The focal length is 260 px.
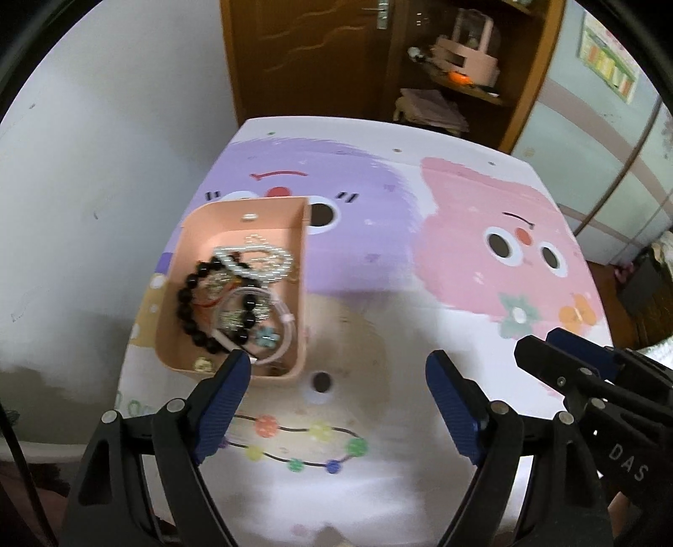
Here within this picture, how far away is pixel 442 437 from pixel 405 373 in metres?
0.070

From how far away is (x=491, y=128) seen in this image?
0.717 meters

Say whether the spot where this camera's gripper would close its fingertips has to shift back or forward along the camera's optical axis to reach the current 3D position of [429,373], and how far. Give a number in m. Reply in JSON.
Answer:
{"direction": "back", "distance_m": 0.025}

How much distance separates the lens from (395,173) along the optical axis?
1.153ft

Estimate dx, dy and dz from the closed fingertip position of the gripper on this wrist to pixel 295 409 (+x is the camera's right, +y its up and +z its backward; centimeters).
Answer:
(-3.2, -6.6, -6.3)

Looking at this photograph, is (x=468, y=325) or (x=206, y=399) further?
(x=468, y=325)

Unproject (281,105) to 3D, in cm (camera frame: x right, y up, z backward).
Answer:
(-30.2, 102.4, -119.1)

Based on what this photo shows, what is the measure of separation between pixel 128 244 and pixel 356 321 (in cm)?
80.0

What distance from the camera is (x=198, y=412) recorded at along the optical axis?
69mm

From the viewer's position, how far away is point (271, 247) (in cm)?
25.7

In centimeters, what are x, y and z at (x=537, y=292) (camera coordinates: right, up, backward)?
(26.4, -0.8, -26.2)

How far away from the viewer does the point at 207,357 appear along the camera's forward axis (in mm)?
206

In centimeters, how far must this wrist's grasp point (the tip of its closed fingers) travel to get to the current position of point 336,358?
9.1

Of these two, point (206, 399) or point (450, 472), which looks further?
point (450, 472)

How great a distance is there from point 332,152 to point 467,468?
0.442 m

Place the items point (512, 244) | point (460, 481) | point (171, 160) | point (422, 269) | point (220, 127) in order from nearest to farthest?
1. point (460, 481)
2. point (422, 269)
3. point (512, 244)
4. point (171, 160)
5. point (220, 127)

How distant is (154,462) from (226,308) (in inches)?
6.76

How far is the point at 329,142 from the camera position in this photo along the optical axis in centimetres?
38.8

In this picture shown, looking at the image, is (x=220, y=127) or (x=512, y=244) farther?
(x=220, y=127)

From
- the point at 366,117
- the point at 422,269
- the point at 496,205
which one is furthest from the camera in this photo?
the point at 366,117

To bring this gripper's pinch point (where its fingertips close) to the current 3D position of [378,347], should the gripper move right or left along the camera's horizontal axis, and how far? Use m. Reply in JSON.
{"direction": "right", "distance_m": 0.039}

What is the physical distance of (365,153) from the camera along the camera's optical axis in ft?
1.232

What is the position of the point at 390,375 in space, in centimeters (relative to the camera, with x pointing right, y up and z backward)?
(4.8, -7.7, -21.1)

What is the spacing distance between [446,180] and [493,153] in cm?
22.3

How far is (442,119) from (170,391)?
124.3 centimetres

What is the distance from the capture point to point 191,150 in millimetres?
888

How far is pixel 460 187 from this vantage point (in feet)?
1.152
